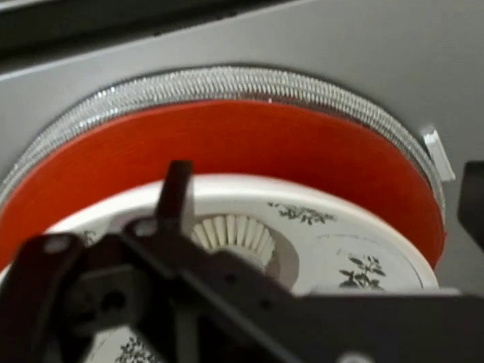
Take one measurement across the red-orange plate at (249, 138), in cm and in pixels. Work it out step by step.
Physical size ≈ 31.5 cm
Edges: (2, 180), (430, 162)
Size in the image = √((430 − 2)² + (180 − 162)²) = 428 px
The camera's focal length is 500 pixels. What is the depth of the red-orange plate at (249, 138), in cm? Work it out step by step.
Depth = focal length × physical size ÷ size in the image = 500 × 31.5 ÷ 428 = 36.8 cm
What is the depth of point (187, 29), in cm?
30.7
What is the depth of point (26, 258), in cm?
10.3
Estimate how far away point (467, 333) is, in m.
0.086
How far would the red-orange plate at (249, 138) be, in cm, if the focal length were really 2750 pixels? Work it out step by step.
Depth = focal length × physical size ÷ size in the image = 2750 × 31.5 ÷ 428 = 202.4 cm
